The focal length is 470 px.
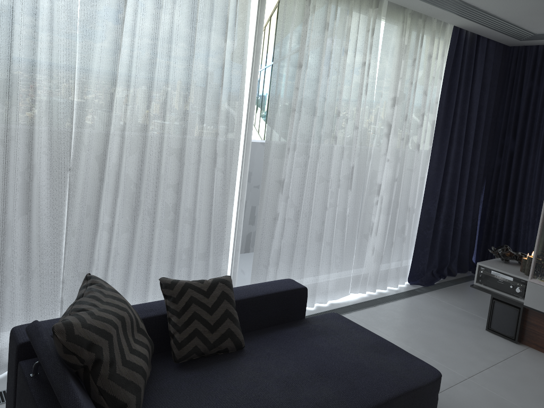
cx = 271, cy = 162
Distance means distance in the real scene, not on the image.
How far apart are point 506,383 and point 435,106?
2455mm

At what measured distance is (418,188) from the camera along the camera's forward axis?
14.9 ft

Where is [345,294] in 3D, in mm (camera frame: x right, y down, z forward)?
(639, 1160, 4108)

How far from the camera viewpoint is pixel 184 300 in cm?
231

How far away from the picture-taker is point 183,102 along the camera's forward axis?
2908mm

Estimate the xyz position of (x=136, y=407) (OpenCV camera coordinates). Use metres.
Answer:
(-0.50, 0.91, 1.74)

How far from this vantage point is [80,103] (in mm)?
2556

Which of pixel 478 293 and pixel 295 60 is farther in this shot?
pixel 478 293

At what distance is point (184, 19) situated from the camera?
2.87 m

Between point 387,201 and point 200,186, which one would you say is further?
point 387,201

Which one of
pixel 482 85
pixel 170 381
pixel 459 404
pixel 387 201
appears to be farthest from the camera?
pixel 482 85

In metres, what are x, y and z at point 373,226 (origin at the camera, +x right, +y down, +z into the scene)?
(0.89, 0.57, 4.14)

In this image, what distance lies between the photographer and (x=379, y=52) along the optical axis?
4240 mm

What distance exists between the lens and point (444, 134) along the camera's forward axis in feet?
15.2

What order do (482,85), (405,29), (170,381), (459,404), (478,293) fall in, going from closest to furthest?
(170,381) < (459,404) < (405,29) < (478,293) < (482,85)

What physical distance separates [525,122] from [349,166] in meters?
2.41

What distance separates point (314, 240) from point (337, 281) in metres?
0.49

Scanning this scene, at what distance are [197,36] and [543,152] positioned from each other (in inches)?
152

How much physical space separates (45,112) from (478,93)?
4134 millimetres

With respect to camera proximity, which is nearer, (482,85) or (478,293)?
(478,293)

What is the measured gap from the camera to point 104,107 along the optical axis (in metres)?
2.62

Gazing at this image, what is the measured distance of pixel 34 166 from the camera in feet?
8.01

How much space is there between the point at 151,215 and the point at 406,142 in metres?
2.49
